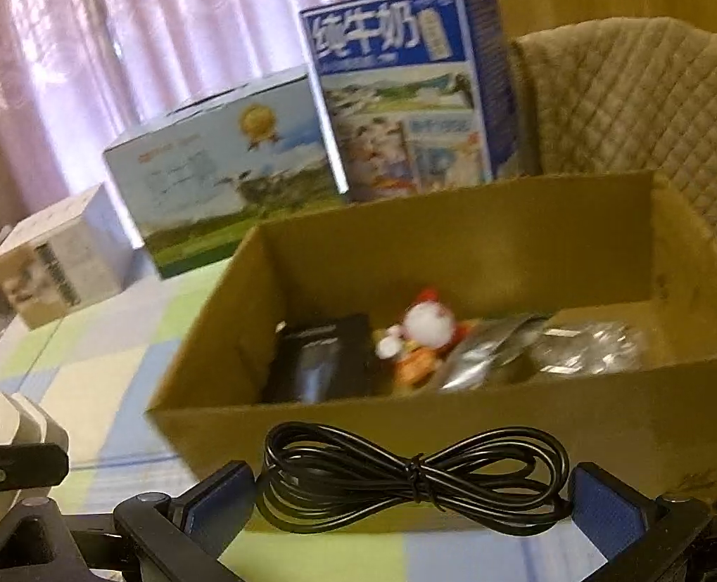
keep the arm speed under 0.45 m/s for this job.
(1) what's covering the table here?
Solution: a pastel checked tablecloth
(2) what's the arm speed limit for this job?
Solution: the arm speed has to stay under 0.45 m/s.
(3) How far back from the lens is the black case located at column 321, row 358 in centimeters? No need to be exact. Reply in plain English.
Solution: The camera is 40 centimetres from the black case located at column 321, row 358.
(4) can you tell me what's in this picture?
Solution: a gripper is holding a coiled black cable in front of an open cardboard box with a few items in it, with other boxes, a quilted chair back and a curtain behind.
